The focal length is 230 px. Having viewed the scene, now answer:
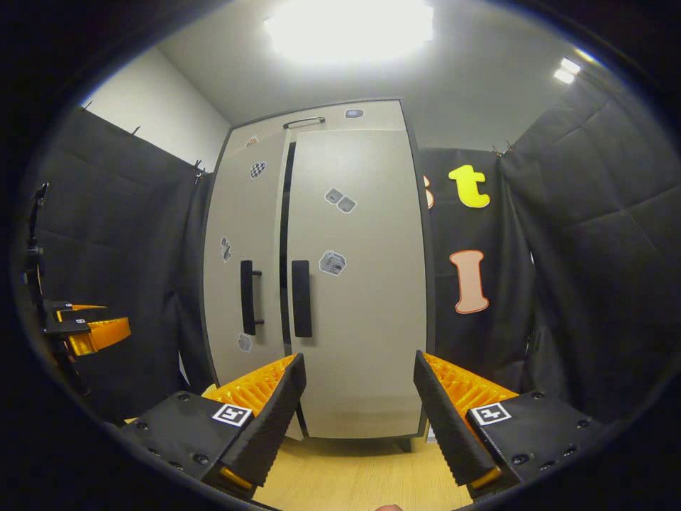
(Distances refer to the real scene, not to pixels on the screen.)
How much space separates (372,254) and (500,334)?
866mm

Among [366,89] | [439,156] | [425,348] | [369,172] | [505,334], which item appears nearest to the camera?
[425,348]

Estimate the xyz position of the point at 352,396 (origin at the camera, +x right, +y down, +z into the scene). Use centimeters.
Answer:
(1.8, 31.8, 37.2)

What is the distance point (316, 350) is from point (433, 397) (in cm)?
34.0

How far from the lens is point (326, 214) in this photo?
0.43 m

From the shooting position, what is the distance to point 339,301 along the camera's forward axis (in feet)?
1.33

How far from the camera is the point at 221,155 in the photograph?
1.751ft

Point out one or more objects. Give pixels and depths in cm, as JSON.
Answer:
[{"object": "thin dark slit", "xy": [284, 237], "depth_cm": 44.0}]

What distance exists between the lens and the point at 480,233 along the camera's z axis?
2.982 ft

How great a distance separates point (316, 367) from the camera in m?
0.39

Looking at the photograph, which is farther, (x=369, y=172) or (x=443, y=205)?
(x=443, y=205)

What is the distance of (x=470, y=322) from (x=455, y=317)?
0.08m

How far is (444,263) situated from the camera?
92.9 cm

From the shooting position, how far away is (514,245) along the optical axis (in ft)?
2.72

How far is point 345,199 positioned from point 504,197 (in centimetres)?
94.1

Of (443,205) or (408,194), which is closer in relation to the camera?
(408,194)

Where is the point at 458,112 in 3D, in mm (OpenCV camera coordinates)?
(819, -1194, 1167)

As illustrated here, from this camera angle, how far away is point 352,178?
43.8 centimetres
